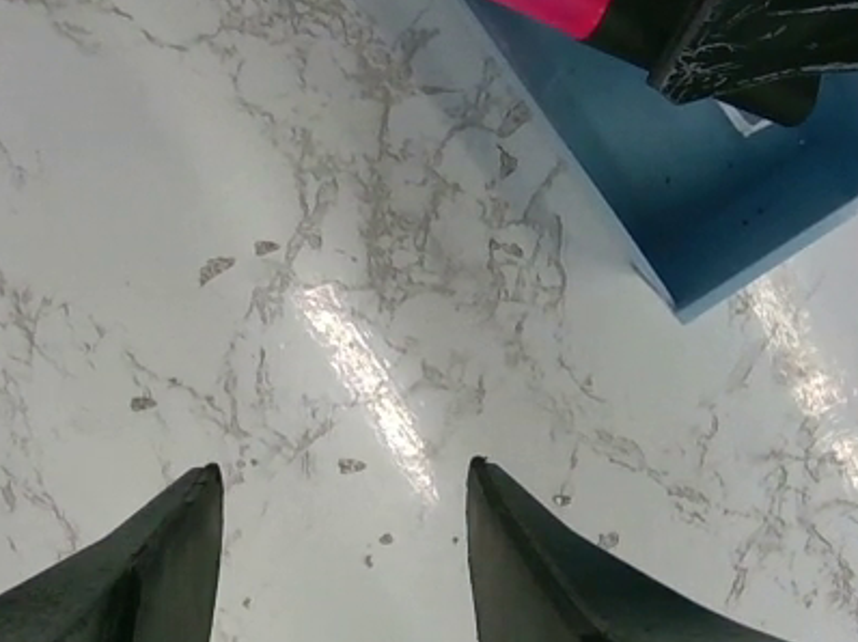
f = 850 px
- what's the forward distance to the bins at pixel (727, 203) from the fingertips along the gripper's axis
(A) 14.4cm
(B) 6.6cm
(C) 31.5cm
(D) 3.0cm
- A
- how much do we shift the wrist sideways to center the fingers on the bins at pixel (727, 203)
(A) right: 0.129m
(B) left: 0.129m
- A
